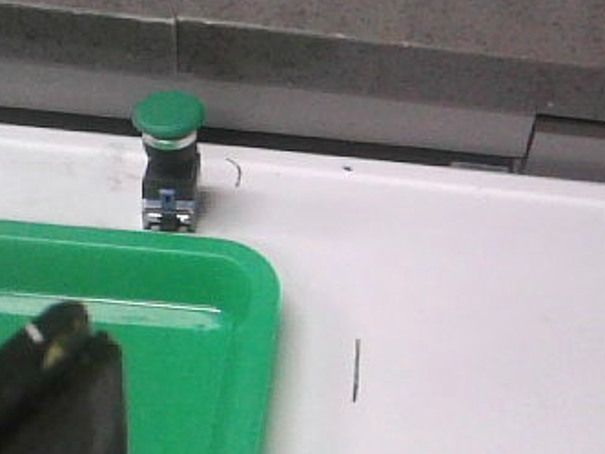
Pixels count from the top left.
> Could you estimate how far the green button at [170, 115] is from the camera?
483 millimetres
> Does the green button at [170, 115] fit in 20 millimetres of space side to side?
no
